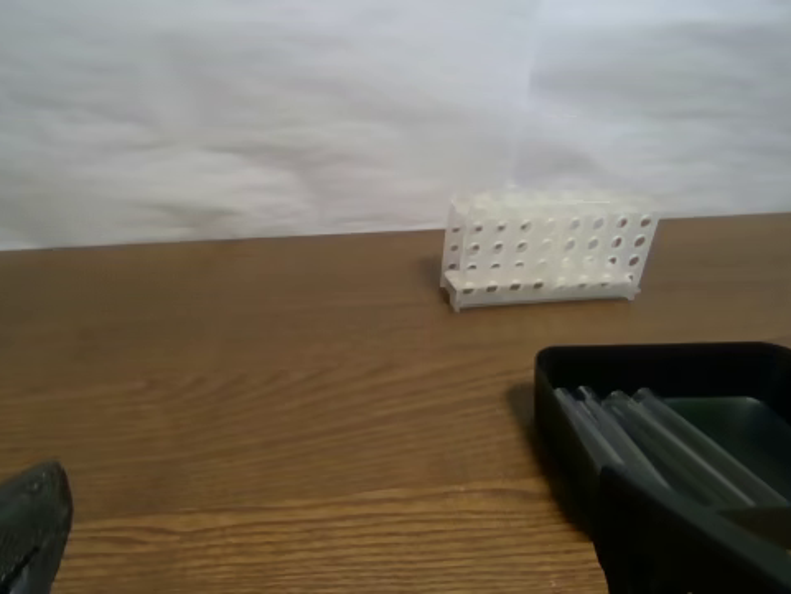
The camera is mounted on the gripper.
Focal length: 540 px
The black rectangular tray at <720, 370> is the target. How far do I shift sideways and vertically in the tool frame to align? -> right 25.7 cm, down 13.4 cm
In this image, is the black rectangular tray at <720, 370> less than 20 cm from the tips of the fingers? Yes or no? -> no
